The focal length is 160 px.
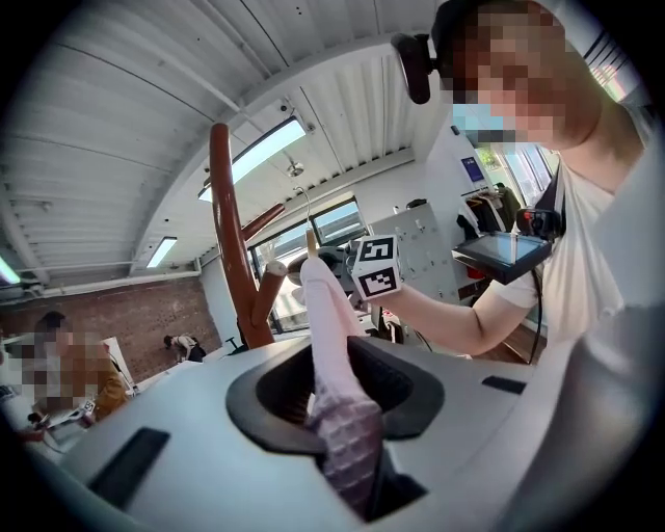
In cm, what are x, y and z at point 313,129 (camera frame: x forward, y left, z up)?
(138.3, 19.0, 146.2)

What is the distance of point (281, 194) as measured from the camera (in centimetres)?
255.1

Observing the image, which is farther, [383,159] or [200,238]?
[200,238]

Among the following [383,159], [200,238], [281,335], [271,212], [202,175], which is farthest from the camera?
[281,335]

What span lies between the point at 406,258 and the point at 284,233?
8.299 feet

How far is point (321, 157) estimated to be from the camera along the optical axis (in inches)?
76.51

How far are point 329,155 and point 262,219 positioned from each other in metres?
2.275

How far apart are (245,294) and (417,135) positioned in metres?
2.830

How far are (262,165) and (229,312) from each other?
3.695 metres

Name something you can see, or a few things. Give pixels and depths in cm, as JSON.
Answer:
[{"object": "rack post", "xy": [232, 239], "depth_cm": 15.5}]

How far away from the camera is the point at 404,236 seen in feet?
6.550

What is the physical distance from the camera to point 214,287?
3.736 meters

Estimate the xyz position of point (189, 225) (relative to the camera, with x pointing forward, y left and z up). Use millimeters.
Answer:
(2105, 2411, 654)

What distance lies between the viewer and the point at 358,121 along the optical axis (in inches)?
55.83

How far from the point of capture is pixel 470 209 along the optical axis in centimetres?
185.0

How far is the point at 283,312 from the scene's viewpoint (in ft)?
11.702

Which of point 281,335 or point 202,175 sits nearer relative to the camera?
point 202,175

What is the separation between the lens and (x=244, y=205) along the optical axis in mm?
2383
